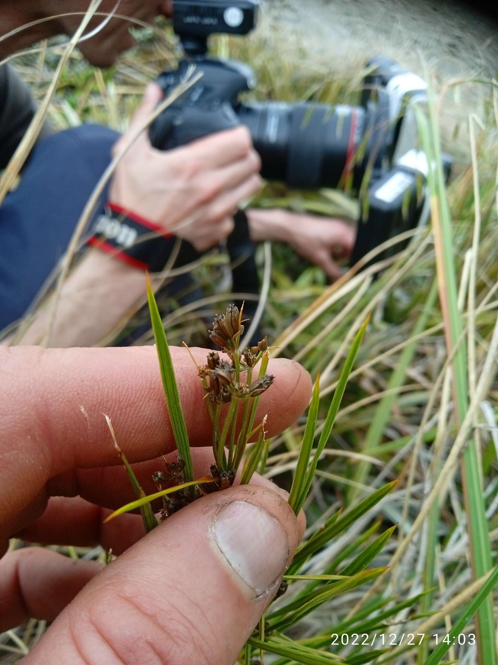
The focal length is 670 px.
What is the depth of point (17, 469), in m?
0.283
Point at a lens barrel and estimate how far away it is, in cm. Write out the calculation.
Location: (313, 142)
Edges: (241, 121), (380, 149)
Size in pixels = sqrt((380 - 241)^2 + (149 - 121)^2) = 142 px
Physical size ≈ 12.0 cm
Distance = focal length * physical size / size in pixels = 670 * 12.0 / 142 = 56.6 cm
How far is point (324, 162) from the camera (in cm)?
56.9
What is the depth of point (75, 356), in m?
0.300
